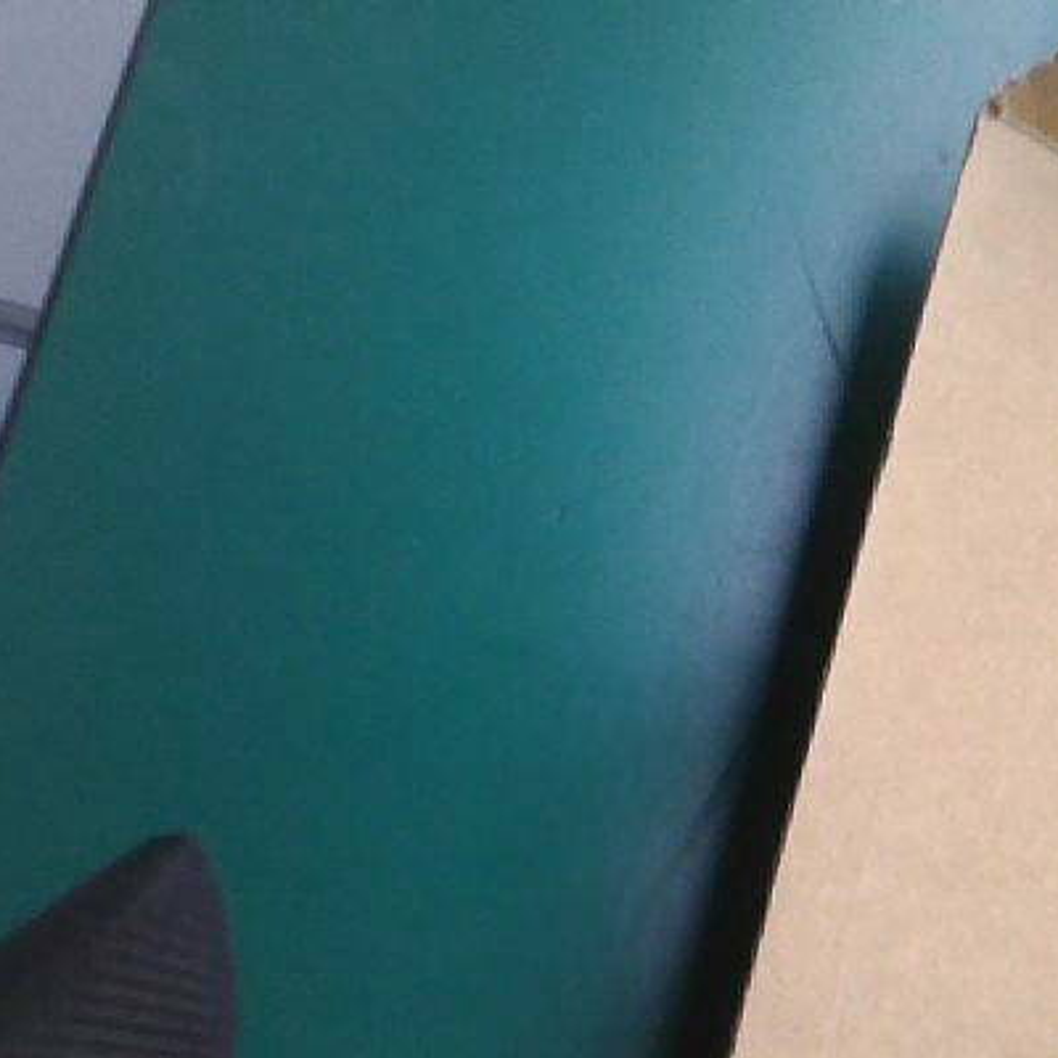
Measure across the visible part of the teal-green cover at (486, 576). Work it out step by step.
Real size ≈ 17.5 cm
Opposite edges: (23, 397), (763, 683)
Size in pixels = √((763 - 23)² + (683 - 397)²) = 793 px
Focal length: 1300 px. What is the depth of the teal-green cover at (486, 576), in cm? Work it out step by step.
Depth = focal length · real size / size in pixels = 1300 · 17.5 / 793 = 28.7 cm
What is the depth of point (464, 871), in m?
0.291
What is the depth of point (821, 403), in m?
0.301
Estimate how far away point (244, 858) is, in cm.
28.8
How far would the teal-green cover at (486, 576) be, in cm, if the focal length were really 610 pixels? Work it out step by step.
Depth = focal length · real size / size in pixels = 610 · 17.5 / 793 = 13.5 cm
